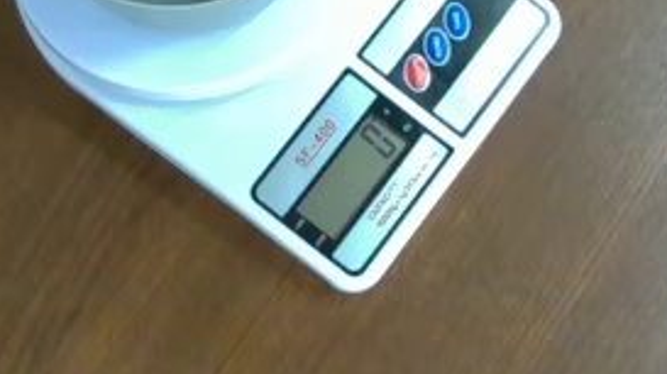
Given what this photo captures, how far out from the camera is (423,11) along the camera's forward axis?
0.341m

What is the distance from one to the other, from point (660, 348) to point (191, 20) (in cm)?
22.8

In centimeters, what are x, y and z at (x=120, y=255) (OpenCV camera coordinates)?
(-9.0, 2.9, 32.9)

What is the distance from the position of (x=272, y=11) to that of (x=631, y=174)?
16.8 centimetres

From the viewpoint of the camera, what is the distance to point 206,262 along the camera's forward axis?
12.99 inches

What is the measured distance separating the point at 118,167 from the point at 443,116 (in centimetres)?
13.9

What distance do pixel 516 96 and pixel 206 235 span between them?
0.485ft

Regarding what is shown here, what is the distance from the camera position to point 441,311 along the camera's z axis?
33.0 centimetres

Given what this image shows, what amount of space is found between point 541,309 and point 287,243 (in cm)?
10.9

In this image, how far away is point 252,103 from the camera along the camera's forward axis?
32.3cm

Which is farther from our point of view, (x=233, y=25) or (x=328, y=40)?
(x=328, y=40)

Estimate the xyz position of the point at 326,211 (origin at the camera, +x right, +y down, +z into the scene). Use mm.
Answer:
(-4, 10, 319)

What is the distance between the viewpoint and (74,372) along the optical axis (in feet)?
1.035

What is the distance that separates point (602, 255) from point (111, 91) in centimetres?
21.4

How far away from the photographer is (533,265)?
0.337m

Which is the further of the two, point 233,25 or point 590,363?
point 590,363

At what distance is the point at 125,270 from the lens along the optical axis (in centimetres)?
32.7

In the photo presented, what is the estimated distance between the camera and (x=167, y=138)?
31.8 centimetres

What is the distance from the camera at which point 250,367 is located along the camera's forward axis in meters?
0.320

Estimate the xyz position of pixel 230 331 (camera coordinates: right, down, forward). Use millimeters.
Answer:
(-43, 60, 323)
